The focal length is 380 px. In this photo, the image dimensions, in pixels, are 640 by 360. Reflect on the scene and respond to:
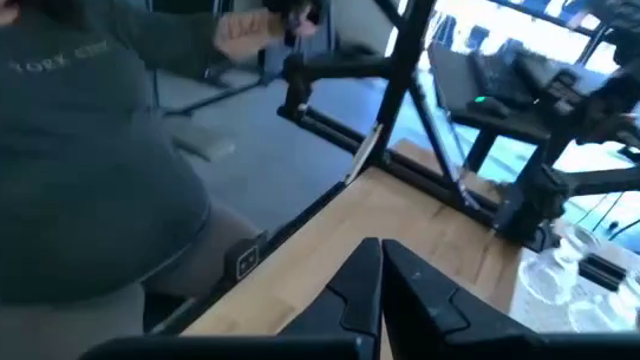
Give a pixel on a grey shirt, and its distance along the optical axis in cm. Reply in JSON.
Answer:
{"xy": [71, 151], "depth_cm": 65.8}

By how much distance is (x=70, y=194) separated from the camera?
0.658 metres

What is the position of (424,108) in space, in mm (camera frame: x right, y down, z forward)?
(216, -148, 776)

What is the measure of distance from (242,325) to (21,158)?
42.6cm

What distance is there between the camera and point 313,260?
2.125 ft

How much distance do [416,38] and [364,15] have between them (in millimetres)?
2942

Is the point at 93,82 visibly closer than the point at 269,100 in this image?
Yes

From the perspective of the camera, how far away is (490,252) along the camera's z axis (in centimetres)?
73.9

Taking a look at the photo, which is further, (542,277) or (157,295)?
(157,295)

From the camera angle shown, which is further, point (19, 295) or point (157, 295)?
point (157, 295)

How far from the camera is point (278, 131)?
2.563 metres

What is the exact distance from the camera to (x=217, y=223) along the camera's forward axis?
910 mm

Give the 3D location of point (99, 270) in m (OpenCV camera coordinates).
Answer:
(-0.383, 0.159, 0.693)

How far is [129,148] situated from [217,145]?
299mm

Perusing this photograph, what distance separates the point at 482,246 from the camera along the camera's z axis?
750mm

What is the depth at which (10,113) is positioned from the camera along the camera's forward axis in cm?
60.2

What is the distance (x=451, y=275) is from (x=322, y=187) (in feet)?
1.021

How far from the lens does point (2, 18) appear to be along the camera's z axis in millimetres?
631
